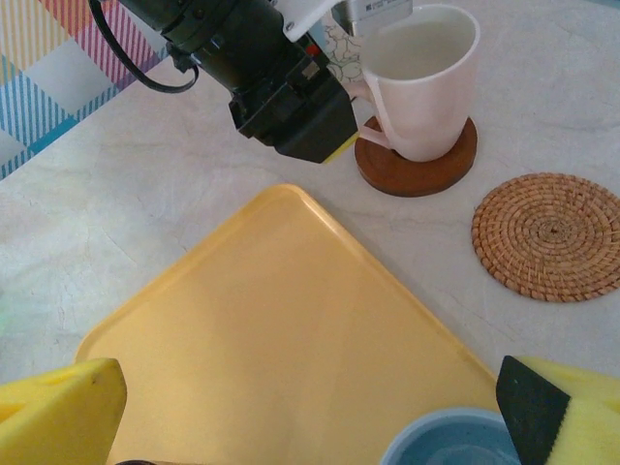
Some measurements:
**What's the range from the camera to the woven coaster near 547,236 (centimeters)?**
27.8 centimeters

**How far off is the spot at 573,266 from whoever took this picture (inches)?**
10.3 inches

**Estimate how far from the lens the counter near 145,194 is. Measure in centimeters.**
44.8 centimeters

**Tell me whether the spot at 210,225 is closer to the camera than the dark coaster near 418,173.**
no

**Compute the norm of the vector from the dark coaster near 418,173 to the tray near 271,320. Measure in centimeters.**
17.8 centimeters

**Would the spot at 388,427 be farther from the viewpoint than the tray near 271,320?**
no

